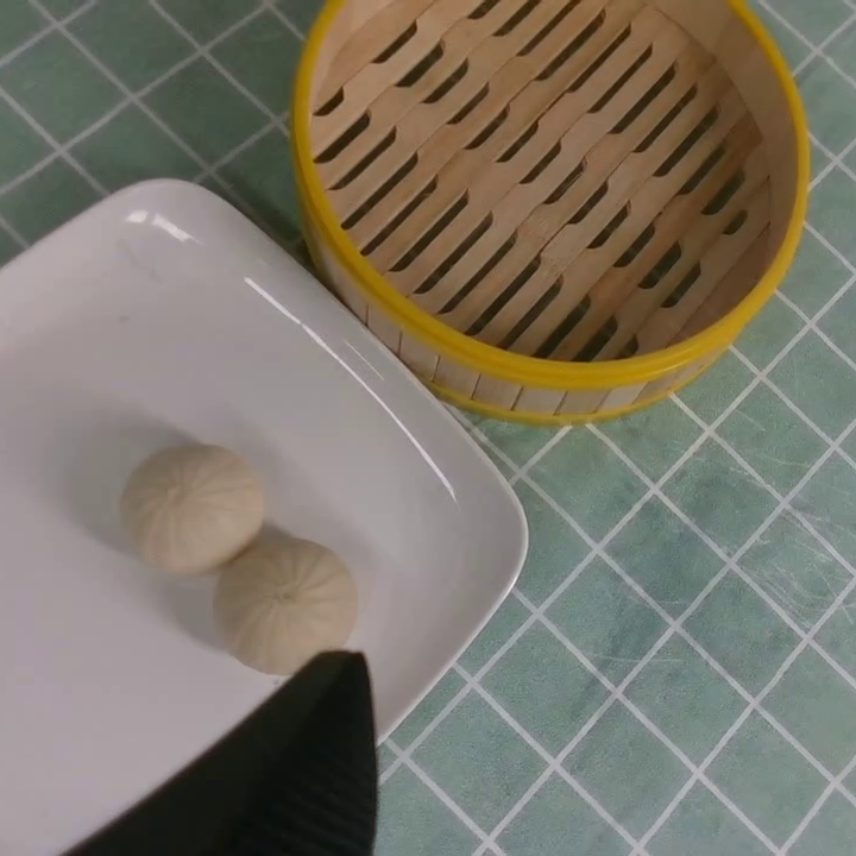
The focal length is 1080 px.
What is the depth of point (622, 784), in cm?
45.5
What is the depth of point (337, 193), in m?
0.473
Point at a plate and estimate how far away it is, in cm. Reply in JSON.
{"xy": [25, 681], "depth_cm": 41.6}
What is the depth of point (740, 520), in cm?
49.9
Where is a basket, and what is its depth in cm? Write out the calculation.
Position in the image: (553, 146)
Endpoints: (302, 211), (804, 211)
Size in the image = 804 - 302 = 502 px
Physical size ≈ 21.3 cm
Depth = focal length * physical size / size in the image = 1080 * 21.3 / 502 = 45.8 cm
